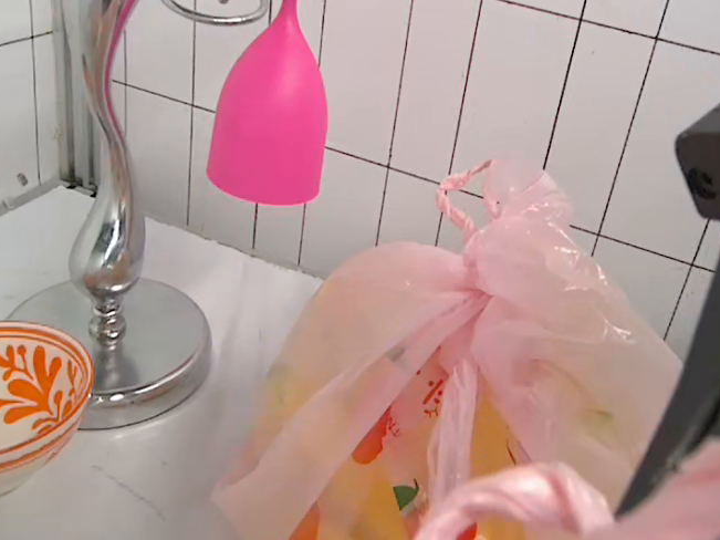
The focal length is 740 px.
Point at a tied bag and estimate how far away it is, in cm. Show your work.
Position in the image: (388, 367)
Endpoints: (242, 537), (609, 284)
Size in pixels = sqrt((609 - 242)^2 + (537 - 284)^2) = 446 px
Physical size ≈ 23.2 cm
Distance from the camera = focal length * physical size / size in pixels = 740 * 23.2 / 446 = 38.5 cm
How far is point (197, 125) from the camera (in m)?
0.75
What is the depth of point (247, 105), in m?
0.49
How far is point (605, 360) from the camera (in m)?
0.34
